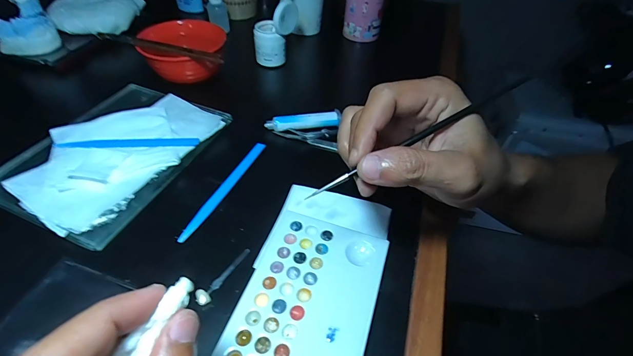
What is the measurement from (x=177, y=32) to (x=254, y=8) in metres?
0.192

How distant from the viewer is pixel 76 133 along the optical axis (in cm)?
34.2

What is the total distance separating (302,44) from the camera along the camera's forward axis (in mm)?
580

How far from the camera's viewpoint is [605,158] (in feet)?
1.099

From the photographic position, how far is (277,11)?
1.437 ft

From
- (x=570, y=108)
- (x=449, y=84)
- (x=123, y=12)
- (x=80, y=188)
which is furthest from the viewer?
(x=570, y=108)

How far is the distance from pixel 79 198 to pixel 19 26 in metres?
0.309

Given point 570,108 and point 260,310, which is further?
point 570,108

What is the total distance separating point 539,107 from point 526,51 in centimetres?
15.7

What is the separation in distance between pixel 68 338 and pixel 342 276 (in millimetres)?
183

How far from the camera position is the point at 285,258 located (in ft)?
0.884

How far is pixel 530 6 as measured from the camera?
75.2cm

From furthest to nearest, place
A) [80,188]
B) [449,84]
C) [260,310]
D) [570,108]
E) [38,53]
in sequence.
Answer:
[570,108] → [38,53] → [80,188] → [260,310] → [449,84]

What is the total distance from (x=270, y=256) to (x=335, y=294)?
6.0cm

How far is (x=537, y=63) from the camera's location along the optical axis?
956 mm

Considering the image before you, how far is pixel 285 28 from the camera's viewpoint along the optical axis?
453mm

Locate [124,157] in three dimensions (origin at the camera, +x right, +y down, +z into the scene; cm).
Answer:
(-18.6, -2.0, 32.7)

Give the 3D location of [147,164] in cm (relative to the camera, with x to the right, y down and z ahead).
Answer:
(-16.4, -1.3, 32.8)

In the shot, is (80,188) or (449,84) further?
(80,188)

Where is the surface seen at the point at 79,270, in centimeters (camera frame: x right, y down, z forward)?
(-17.7, 6.9, 25.2)

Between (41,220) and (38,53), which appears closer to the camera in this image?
(41,220)

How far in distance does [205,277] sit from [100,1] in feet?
1.584

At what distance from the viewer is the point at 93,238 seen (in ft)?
0.919
